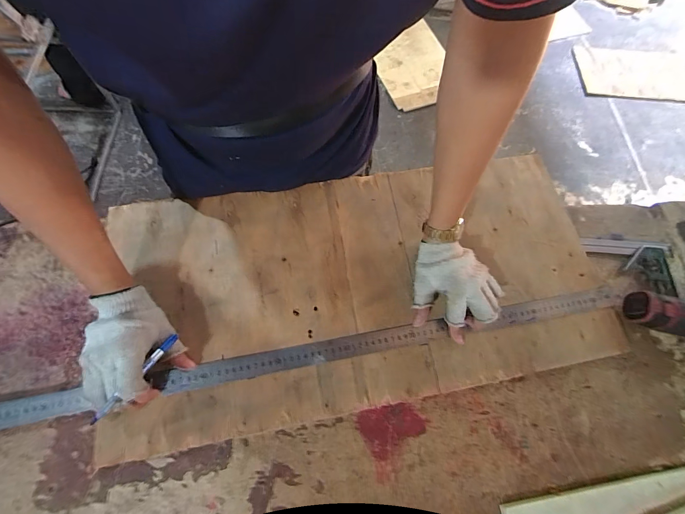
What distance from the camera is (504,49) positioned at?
0.915ft

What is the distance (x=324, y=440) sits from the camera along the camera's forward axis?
1.362 feet

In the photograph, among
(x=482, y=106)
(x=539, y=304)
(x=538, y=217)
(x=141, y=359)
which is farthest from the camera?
(x=538, y=217)

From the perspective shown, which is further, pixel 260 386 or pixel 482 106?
pixel 260 386

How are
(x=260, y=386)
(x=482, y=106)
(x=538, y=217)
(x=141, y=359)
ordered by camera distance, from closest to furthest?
(x=482, y=106), (x=141, y=359), (x=260, y=386), (x=538, y=217)

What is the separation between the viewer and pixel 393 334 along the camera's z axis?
1.490ft

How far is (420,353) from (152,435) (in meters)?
0.36

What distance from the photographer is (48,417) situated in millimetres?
399

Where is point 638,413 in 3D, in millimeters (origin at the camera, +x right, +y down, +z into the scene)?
(404, 214, 432)

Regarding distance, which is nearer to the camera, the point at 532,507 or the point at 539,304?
the point at 532,507

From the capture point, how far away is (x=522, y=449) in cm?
41.7

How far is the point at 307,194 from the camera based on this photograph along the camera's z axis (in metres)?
0.53

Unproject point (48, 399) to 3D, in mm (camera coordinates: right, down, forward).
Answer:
(-375, 182, 405)

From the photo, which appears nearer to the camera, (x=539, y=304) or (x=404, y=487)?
(x=404, y=487)

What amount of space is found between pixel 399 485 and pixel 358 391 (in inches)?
4.81

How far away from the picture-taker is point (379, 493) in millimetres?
393

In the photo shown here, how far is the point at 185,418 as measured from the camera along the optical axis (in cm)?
40.3

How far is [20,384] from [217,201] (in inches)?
13.78

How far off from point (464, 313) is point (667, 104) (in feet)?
6.61

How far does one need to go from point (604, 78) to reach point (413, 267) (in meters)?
1.92

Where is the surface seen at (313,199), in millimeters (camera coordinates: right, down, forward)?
(-48, -95, 524)

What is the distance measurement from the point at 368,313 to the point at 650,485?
0.41 m

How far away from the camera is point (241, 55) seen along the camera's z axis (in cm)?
21.4
